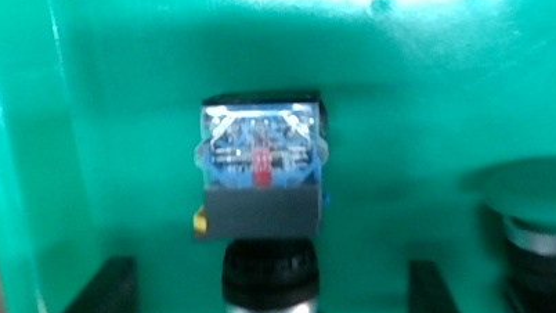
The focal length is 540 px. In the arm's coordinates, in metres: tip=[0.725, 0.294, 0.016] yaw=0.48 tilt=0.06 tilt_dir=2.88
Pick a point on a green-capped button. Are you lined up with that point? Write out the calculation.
Green-capped button: at (260, 209)
Spot straight below the gripper: (276, 280)
Gap right in the picture: about -0.002 m
Gap up in the picture: about 0.026 m
Picture right, in the arm's axes = (cos(yaw), sin(yaw)) = (cos(0.48), sin(0.48)) = (0.887, 0.462)
Picture up, in the arm's axes = (-sin(yaw), cos(yaw)) = (-0.462, 0.887)
Move = gap right * picture right + gap up * picture up = -0.002 * (0.887, 0.462) + 0.026 * (-0.462, 0.887) = (-0.014, 0.022) m
Target = tip + move = (0.725, 0.294) + (-0.014, 0.022) = (0.711, 0.316) m
Length of the move = sqrt((-0.014)^2 + 0.022^2) = 0.026 m
Lined up (within 0.02 m)? 0.026 >= 0.02, so no
